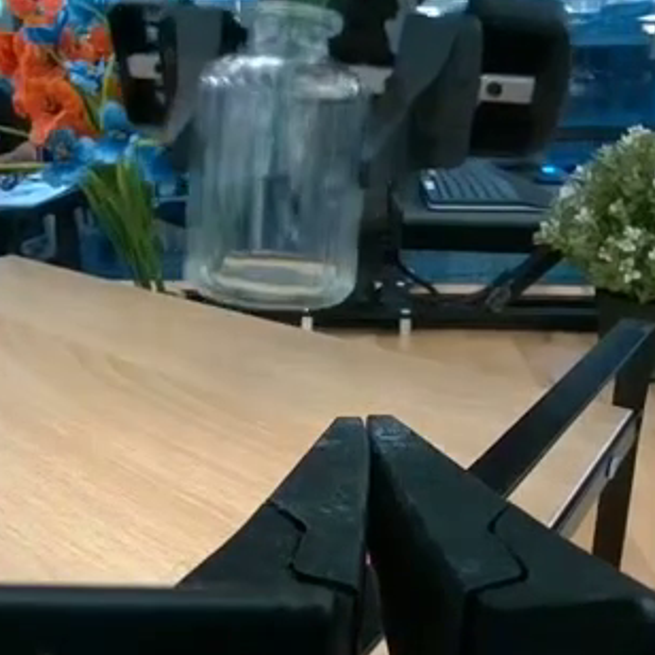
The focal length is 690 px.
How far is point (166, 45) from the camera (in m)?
0.294
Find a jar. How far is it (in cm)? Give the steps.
Position in the image: (281, 111)
Edges: (268, 310), (290, 2)
Size in pixels = sqrt((290 - 268)**2 + (310 - 2)**2) = 309 px
Real size ~ 10.4 cm
Depth = focal length * real size / size in pixels = 690 * 10.4 / 309 = 23.2 cm
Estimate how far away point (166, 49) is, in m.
0.295
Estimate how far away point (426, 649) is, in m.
0.070
